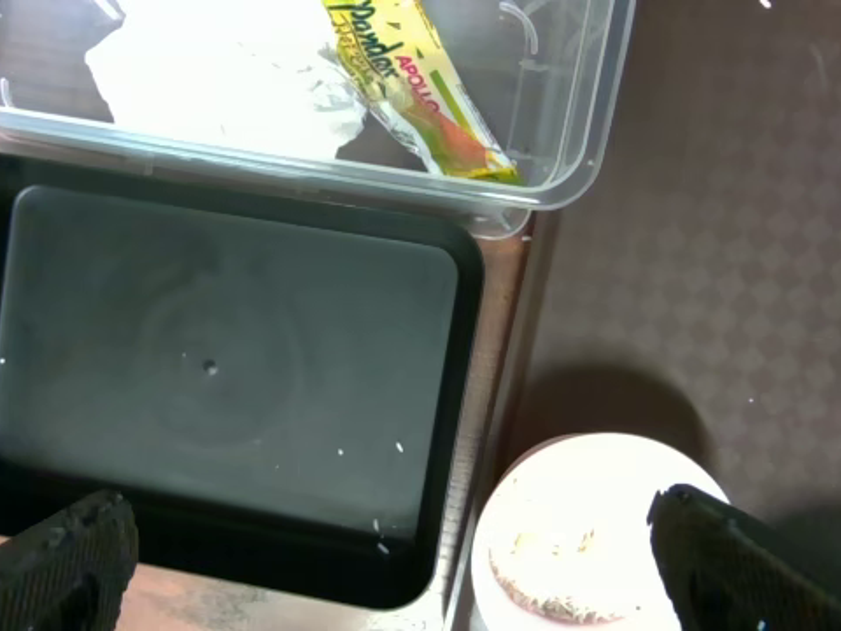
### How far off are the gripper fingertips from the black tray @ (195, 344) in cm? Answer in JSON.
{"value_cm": 23.9}

